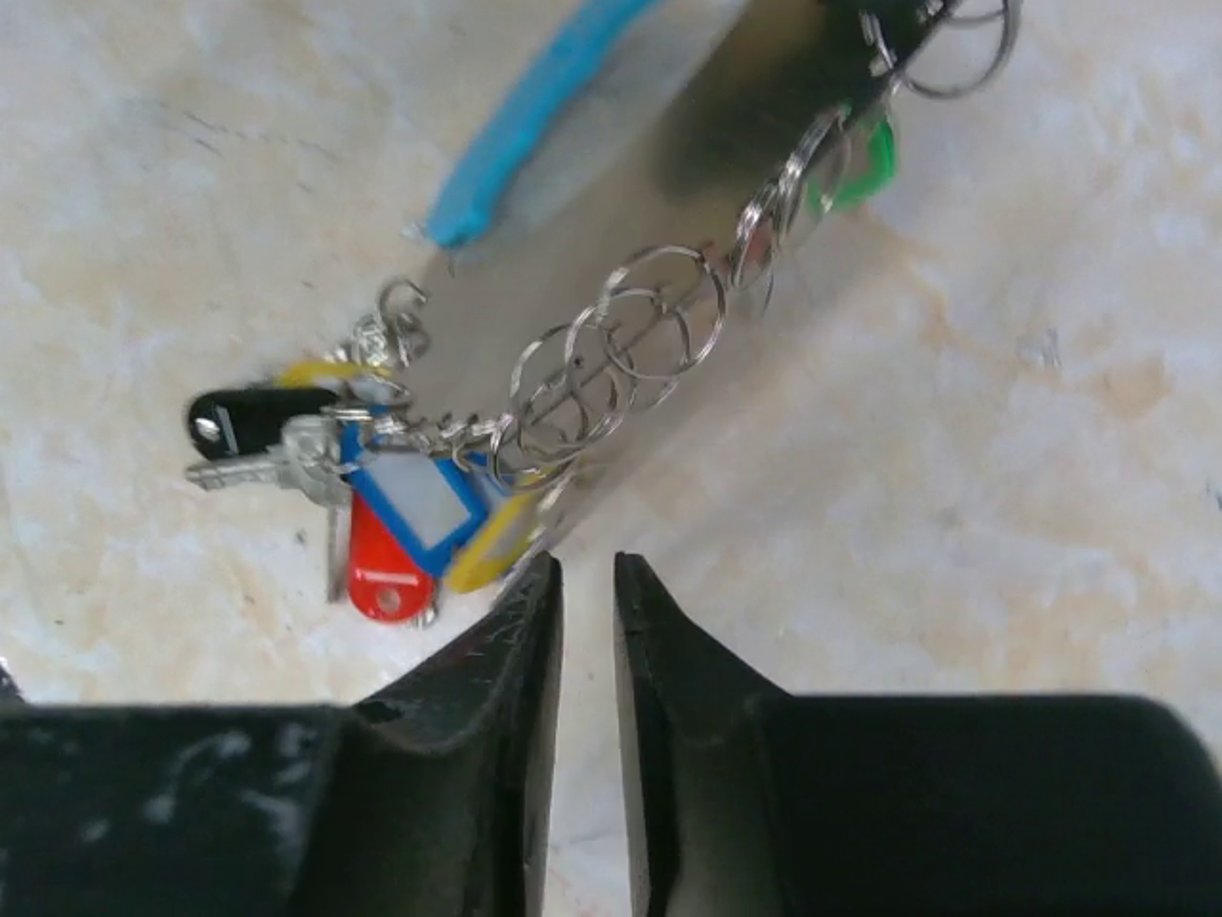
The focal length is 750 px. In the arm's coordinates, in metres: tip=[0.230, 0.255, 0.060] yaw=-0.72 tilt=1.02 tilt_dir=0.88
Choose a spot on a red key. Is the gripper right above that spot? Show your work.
Red key: pixel (392, 591)
Spot straight below the gripper: (602, 569)
Gap right in the picture ~ -0.053 m
Gap up in the picture ~ -0.006 m
Picture right, in the arm's axes = (cos(yaw), sin(yaw)) = (cos(-0.72), sin(-0.72)) = (0.752, -0.659)
Picture up, in the arm's axes = (-sin(yaw), cos(yaw)) = (0.659, 0.752)
Move = gap right * picture right + gap up * picture up = -0.053 * (0.752, -0.659) + (-0.006) * (0.659, 0.752) = (-0.044, 0.030) m
New position = tip + move = (0.230, 0.255) + (-0.044, 0.030) = (0.186, 0.285) m
Distance to move = sqrt((-0.044)**2 + 0.030**2) = 0.053 m
Lined up (within 0.02 m)? 0.053 >= 0.02, so no
